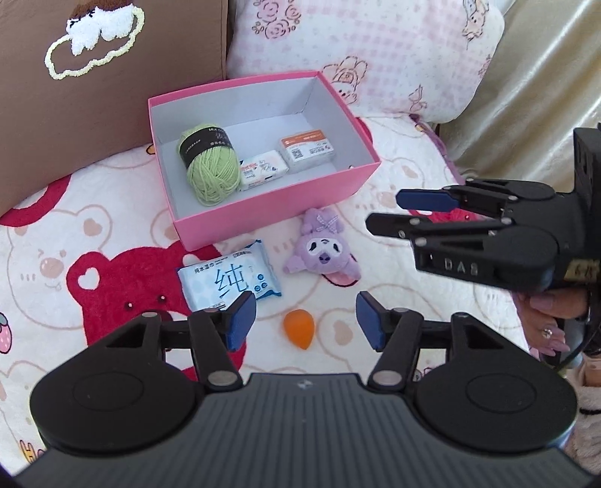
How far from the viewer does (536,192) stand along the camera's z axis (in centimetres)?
15.7

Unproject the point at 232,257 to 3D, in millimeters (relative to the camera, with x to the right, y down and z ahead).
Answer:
(-94, 35, 366)

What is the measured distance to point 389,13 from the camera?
1.175 feet

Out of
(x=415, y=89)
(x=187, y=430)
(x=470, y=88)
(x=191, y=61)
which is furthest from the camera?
(x=470, y=88)

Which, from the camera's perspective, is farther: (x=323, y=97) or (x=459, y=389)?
(x=323, y=97)

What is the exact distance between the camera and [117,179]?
14.69 inches

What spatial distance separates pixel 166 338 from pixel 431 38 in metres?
0.616

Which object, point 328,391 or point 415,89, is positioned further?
point 415,89

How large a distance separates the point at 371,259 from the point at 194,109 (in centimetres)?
36.9

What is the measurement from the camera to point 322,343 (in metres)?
0.365

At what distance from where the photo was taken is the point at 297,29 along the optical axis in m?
0.350

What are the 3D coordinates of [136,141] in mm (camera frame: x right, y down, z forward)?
(-274, -148, 385)

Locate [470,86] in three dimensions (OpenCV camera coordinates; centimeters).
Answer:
(44.1, -38.0, 56.8)

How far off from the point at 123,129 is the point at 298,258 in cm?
33.5

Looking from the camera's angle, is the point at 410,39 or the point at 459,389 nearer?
the point at 459,389

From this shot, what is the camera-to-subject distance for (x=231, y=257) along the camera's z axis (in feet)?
1.199

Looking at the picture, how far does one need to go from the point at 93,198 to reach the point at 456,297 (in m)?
0.638

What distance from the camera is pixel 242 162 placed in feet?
1.379

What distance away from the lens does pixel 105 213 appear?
35.0cm

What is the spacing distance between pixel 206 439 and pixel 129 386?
25 millimetres

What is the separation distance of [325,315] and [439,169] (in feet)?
1.354

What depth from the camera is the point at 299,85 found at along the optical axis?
1.448ft

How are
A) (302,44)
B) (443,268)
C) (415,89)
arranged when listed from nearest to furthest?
(443,268) → (302,44) → (415,89)
